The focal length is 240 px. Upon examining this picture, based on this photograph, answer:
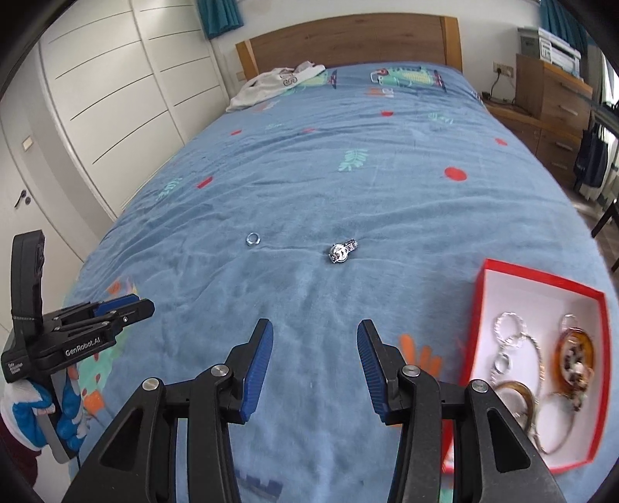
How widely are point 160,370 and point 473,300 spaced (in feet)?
1.286

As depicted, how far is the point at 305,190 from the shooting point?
1.287ft

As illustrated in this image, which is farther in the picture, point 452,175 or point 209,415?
point 452,175

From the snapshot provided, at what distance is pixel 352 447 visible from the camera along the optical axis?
0.527 ft

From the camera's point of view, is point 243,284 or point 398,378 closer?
point 398,378

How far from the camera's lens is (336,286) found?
0.263m

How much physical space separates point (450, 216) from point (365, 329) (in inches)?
10.56

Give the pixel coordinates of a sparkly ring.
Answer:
(342, 250)

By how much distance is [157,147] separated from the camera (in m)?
1.084

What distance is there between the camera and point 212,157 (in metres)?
0.636

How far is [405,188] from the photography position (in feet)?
1.152

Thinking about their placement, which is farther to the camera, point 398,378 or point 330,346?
point 330,346

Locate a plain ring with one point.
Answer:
[252,239]

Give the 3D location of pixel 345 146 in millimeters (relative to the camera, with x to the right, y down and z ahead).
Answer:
(67, -261, 484)

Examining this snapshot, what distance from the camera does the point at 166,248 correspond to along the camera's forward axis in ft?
1.254

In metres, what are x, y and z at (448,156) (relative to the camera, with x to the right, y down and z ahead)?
(0.275, -0.223, 0.402)

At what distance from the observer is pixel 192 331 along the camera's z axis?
271 millimetres

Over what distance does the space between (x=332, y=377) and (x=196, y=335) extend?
177 millimetres

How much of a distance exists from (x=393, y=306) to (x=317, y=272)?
0.317ft
